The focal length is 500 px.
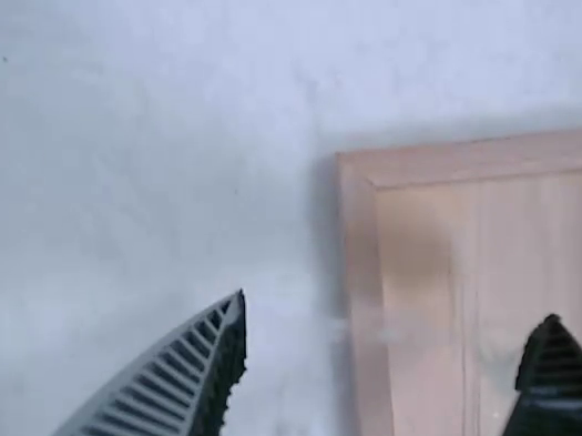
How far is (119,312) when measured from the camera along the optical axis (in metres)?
0.141

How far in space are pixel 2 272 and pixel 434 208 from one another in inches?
4.78

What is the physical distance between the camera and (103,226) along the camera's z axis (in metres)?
0.137

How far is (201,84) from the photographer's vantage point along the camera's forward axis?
134 mm

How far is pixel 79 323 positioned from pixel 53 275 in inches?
0.60

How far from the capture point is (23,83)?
0.133 metres

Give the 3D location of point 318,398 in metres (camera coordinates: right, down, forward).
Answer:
(0.008, 0.052, 0.145)

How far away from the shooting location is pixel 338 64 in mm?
134

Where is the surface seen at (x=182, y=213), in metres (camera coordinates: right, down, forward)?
(-0.030, -0.001, 0.138)

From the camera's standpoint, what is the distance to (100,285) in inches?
5.49

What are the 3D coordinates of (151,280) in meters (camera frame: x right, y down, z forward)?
(-0.039, 0.017, 0.140)

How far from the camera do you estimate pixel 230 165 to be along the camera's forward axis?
5.36 inches

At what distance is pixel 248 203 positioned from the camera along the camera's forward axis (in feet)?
0.451

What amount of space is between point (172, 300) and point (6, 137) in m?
0.063

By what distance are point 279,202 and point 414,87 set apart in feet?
0.154

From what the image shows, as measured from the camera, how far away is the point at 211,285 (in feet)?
0.460

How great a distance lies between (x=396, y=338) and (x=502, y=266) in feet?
0.117

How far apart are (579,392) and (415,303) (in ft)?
0.177
